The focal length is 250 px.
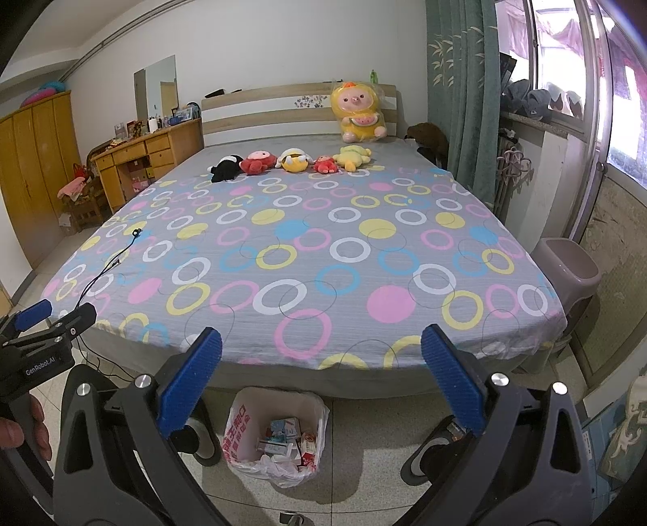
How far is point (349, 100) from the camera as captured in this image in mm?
1580

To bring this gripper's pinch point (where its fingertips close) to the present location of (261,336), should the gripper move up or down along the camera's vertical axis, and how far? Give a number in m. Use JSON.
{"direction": "down", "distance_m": 0.103}

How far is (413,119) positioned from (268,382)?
2265 mm

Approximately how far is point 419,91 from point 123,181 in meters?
2.954

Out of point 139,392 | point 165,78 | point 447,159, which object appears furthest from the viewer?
point 165,78

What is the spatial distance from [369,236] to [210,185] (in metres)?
0.892

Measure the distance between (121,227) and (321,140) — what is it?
156.6 centimetres

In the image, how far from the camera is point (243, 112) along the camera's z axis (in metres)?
1.866

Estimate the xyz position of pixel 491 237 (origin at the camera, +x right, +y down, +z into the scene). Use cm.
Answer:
(53.1, -7.0, 65.7)

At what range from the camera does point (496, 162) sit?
1.023m

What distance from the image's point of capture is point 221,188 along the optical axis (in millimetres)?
1074

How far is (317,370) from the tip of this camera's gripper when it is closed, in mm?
312

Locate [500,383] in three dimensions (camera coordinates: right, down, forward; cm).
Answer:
(6.4, 4.5, 6.5)

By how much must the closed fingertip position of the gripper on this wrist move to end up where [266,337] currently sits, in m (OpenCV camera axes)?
(-0.105, 0.105, 0.298)

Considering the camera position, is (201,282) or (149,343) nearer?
(149,343)

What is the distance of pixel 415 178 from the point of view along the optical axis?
107.1 cm

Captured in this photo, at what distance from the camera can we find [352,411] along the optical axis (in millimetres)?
691

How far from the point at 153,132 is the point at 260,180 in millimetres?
1504

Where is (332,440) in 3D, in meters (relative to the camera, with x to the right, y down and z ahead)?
(0.027, 0.552, 0.614)

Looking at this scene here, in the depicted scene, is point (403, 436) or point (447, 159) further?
point (447, 159)

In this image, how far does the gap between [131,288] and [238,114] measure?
1951mm

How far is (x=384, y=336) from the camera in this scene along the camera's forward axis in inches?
16.55

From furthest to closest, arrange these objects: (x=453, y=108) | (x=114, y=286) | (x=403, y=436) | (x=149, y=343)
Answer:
1. (x=453, y=108)
2. (x=403, y=436)
3. (x=114, y=286)
4. (x=149, y=343)

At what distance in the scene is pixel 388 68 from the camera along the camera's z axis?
163.1 centimetres

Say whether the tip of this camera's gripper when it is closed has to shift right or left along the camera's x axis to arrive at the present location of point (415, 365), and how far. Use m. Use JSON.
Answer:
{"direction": "right", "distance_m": 0.164}

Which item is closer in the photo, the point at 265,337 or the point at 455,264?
the point at 265,337

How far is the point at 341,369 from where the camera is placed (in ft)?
1.299
